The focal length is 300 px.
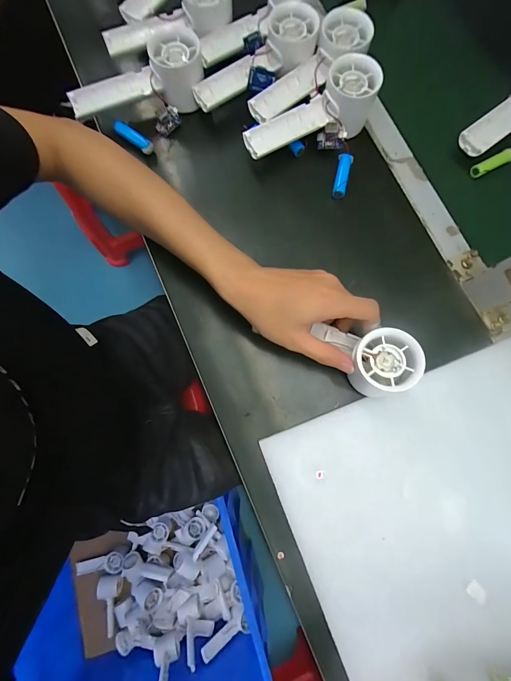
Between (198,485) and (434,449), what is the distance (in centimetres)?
35.1

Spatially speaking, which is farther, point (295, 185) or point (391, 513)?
point (295, 185)

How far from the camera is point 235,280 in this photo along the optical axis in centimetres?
26.5

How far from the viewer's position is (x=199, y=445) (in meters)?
0.490

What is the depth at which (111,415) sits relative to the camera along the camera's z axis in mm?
457

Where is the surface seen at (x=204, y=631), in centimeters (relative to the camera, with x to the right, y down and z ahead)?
(-14.1, 80.1, 82.7)

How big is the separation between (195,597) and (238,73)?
116.9 centimetres

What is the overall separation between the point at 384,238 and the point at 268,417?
0.252 m

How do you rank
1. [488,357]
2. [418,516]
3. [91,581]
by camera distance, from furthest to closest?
[91,581] > [488,357] > [418,516]

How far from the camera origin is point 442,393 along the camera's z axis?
12.32 inches

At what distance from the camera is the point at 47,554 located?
1.100ft

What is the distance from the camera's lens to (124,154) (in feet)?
0.964

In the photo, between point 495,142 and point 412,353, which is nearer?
point 412,353

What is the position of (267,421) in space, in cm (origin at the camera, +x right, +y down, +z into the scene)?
(1.2, 8.4, 31.1)

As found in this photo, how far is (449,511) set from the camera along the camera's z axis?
0.290 m

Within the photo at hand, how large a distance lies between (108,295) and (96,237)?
22.6 cm

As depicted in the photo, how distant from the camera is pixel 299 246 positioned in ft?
1.278

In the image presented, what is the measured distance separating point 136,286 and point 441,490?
1134 mm

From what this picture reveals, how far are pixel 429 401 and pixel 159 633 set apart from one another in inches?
40.13

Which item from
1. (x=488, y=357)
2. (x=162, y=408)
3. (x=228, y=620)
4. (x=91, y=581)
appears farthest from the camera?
(x=91, y=581)

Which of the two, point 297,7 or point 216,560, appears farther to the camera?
point 216,560

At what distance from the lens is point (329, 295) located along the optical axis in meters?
0.254

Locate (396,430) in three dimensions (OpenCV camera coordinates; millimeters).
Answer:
(144, 92, 306)
